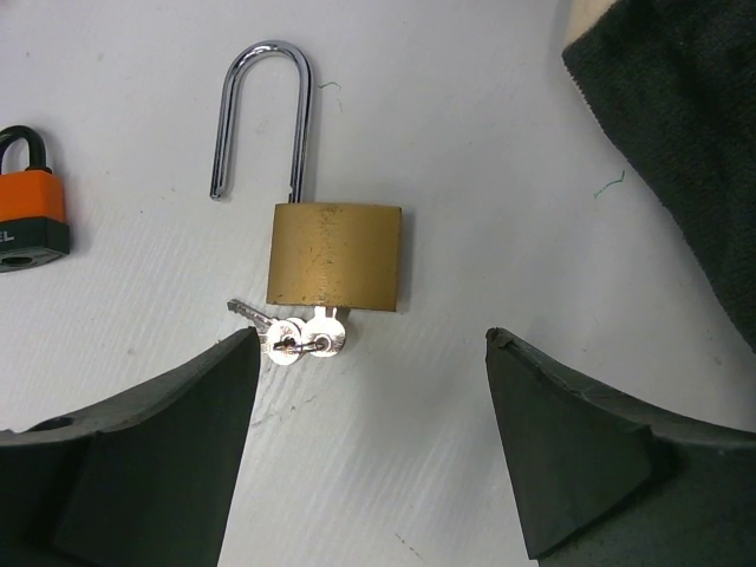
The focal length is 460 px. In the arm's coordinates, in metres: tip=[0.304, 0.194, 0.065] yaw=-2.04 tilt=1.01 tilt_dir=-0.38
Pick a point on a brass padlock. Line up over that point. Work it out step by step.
Brass padlock: at (334, 251)
Where the gripper would land: (390, 337)
Gap right in the image: about -0.021 m
Gap up in the image: about 0.037 m
Image right, in the arm's axes = (cos(yaw), sin(yaw)) = (cos(-2.04), sin(-2.04)) = (-0.452, -0.892)
Image up, in the arm's axes = (-sin(yaw), cos(yaw)) = (0.892, -0.452)
Move = gap right * image right + gap up * image up = -0.021 * (-0.452, -0.892) + 0.037 * (0.892, -0.452) = (0.042, 0.002) m
Target = tip + move = (0.304, 0.194) + (0.042, 0.002) = (0.346, 0.196) m
Length of the move = sqrt(0.042^2 + 0.002^2) = 0.042 m
Lined up before moving (within 0.02 m)? 0.042 >= 0.02, so no
